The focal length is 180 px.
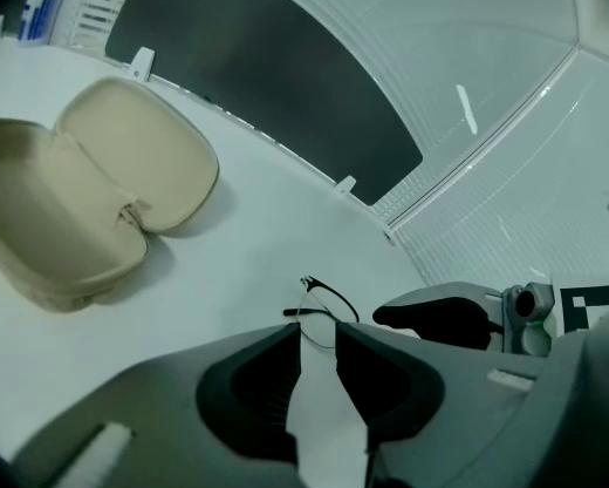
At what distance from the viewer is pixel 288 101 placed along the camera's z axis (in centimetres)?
29.3

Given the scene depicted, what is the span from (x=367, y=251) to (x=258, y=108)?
36.2cm

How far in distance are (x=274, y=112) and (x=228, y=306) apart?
0.36 meters

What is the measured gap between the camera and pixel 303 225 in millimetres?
237

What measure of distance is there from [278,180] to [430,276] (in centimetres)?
62.3

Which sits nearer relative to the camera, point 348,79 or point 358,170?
point 348,79

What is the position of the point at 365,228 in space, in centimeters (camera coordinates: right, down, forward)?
(15.7, -4.0, 43.4)

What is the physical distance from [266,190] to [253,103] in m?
0.22

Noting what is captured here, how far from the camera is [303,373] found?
0.11 m

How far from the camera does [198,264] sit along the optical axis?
11.4 cm

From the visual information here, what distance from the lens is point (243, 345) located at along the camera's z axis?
2.77 inches

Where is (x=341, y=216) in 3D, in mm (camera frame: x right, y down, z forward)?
(77, -58, 360)

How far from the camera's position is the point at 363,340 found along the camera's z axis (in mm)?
76

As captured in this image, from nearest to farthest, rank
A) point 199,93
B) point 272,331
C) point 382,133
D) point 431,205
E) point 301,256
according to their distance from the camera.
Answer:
1. point 272,331
2. point 301,256
3. point 199,93
4. point 382,133
5. point 431,205

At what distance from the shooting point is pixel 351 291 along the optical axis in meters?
0.21

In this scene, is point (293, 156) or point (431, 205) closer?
point (293, 156)

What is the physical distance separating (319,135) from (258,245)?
0.33m

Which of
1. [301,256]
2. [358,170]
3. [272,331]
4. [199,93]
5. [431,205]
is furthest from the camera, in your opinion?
[431,205]

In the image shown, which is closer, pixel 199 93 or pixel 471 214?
pixel 199 93

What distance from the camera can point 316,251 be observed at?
218 millimetres

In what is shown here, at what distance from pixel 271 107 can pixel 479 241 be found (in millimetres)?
758

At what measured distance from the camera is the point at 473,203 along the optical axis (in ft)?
1.62

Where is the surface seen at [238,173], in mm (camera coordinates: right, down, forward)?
(-86, -91, 213)
